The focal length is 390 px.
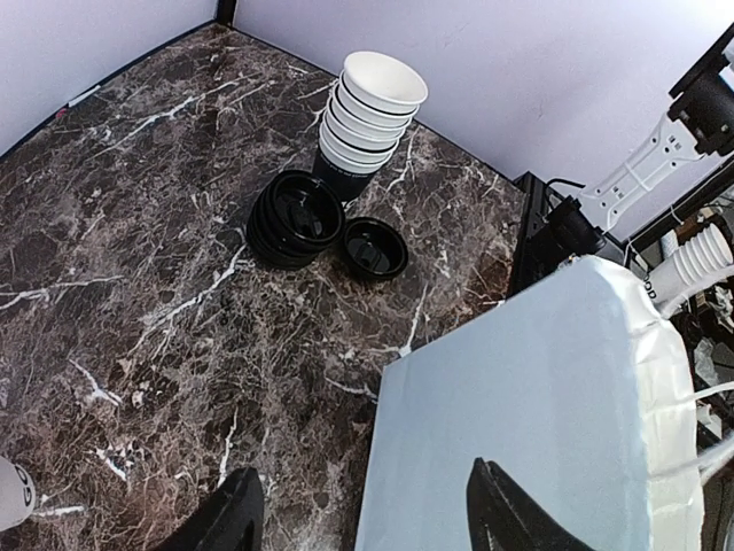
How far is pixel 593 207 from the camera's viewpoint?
44.5 centimetres

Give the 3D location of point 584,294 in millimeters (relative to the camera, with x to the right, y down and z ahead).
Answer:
(131, 10, 202)

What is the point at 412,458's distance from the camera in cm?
29.6

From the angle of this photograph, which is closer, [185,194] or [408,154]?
[185,194]

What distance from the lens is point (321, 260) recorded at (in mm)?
466

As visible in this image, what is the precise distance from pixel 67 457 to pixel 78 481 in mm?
25

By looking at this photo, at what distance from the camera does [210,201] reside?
17.76 inches

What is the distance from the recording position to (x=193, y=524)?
6.4 centimetres

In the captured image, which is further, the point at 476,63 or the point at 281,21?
the point at 281,21

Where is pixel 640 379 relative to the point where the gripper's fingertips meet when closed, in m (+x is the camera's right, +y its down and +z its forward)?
(0.134, -0.005, 0.059)

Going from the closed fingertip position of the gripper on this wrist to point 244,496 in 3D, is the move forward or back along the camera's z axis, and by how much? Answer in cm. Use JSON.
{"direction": "back", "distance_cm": 1.7}

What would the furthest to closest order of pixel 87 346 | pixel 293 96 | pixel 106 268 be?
pixel 293 96 → pixel 106 268 → pixel 87 346

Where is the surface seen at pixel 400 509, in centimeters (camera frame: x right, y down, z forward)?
(3.5, 18.8, 28.0)

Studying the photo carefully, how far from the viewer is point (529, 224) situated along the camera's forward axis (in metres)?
0.63

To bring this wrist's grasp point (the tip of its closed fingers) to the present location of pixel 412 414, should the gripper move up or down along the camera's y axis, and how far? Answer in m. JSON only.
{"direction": "down", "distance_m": 0.064}

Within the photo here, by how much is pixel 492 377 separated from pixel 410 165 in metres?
0.43

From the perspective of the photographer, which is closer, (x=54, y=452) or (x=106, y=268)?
(x=54, y=452)

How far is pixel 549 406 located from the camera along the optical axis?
19.6 cm

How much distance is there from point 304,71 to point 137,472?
26.00 inches

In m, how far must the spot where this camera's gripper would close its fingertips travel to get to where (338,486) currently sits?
0.30

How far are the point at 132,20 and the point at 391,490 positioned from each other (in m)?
0.75

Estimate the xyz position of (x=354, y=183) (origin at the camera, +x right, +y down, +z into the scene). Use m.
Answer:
(-0.003, -0.106, 0.438)

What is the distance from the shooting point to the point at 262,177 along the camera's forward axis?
494 mm

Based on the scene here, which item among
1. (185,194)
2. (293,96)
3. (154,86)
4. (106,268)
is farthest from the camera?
(293,96)

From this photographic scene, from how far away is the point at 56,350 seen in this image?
1.017ft

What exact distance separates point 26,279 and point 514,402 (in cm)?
47.7

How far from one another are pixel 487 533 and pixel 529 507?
15 mm
